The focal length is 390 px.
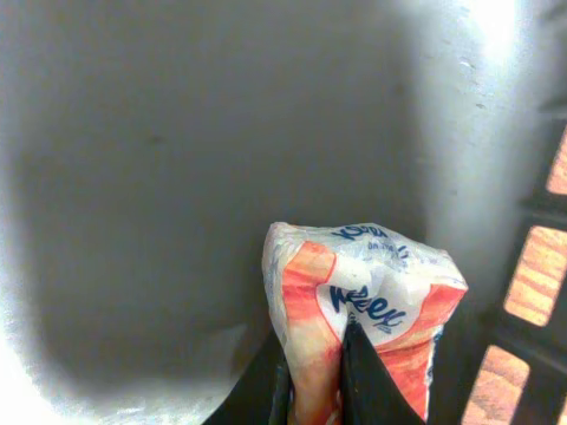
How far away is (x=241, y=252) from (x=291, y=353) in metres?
0.032

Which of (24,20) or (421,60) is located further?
(421,60)

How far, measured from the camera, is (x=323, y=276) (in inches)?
3.18

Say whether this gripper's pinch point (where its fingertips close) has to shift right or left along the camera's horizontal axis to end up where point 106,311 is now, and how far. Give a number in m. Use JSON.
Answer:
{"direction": "left", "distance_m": 0.048}

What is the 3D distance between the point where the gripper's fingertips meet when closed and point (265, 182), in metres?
0.043

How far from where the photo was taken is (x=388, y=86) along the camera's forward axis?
0.105 meters

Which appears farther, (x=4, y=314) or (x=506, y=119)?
(x=506, y=119)

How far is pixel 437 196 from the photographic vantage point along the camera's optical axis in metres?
0.114

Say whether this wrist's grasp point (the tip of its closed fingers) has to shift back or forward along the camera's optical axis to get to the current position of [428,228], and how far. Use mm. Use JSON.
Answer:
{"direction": "forward", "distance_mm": 19}

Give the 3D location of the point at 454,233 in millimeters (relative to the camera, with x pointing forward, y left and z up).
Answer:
(115, -53, -6)

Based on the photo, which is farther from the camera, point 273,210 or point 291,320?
point 273,210

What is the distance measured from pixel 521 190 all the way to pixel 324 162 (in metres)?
0.061

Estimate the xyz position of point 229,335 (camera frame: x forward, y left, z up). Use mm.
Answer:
(104, 14, -33)

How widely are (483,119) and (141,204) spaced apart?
0.333 ft

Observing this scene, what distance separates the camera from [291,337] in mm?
79

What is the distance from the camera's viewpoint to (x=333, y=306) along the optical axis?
81mm

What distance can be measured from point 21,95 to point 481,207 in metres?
0.123

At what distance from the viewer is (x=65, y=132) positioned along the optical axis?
0.089 metres

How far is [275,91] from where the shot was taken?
9.8 cm

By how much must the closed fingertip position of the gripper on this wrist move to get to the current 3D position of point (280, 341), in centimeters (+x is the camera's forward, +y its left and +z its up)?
(-1.1, 0.6, 0.6)

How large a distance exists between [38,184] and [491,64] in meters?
0.126

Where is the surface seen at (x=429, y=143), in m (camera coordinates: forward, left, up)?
(0.111, -0.043, 0.020)

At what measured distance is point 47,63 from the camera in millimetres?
86

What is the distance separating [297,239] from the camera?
87mm

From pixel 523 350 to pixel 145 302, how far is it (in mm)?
99
